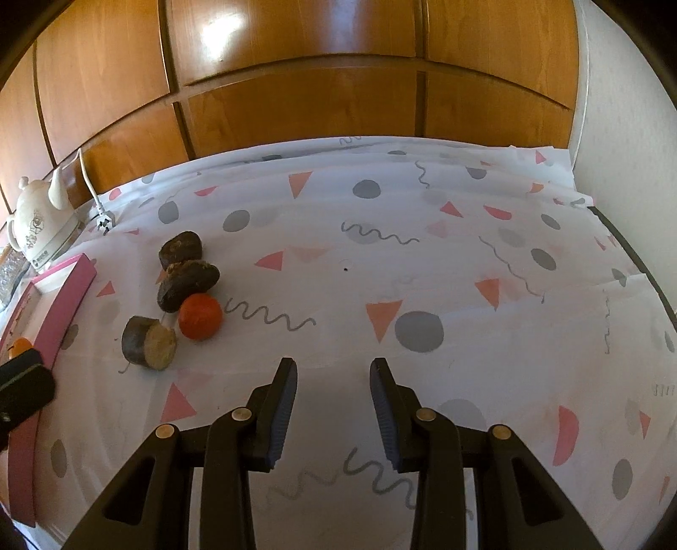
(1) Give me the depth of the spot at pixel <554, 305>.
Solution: 15.0 centimetres
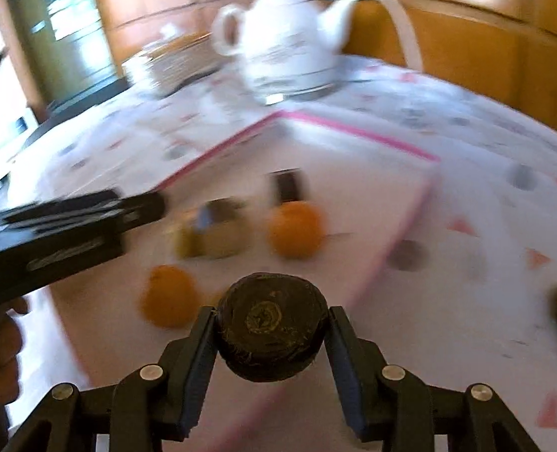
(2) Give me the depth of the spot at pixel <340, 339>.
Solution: 9.3 centimetres
